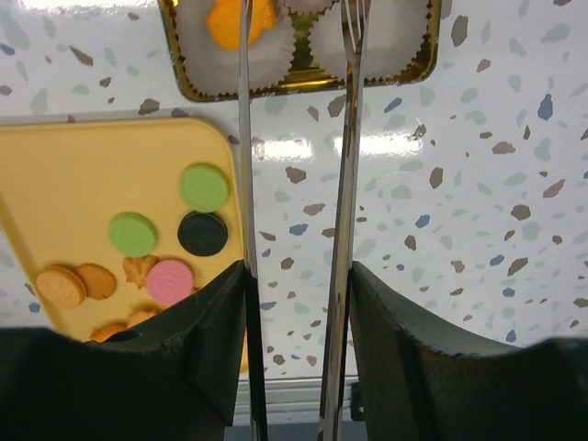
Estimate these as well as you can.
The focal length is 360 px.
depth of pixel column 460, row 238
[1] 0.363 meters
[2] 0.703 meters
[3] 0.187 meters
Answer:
[1]
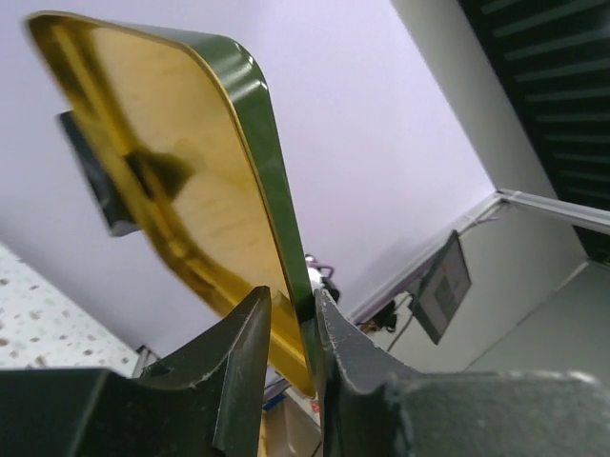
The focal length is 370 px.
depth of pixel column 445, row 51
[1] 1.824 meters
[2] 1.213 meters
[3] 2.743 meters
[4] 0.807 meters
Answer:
[3]
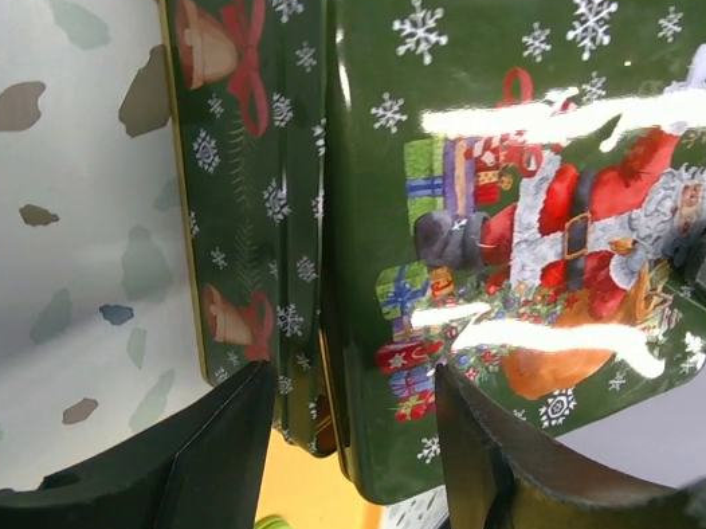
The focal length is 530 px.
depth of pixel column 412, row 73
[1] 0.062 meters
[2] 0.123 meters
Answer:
[2]
